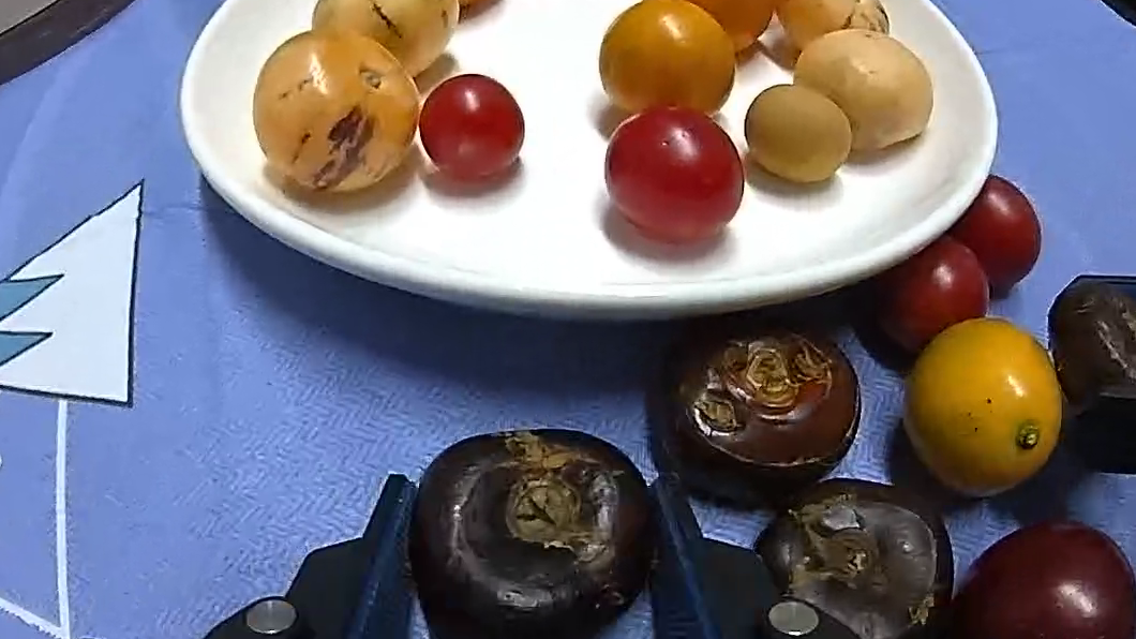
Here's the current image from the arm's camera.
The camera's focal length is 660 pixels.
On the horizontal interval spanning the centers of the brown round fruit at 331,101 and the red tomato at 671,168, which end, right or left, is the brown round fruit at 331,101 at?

left

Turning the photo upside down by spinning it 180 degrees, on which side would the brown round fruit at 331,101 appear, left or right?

right

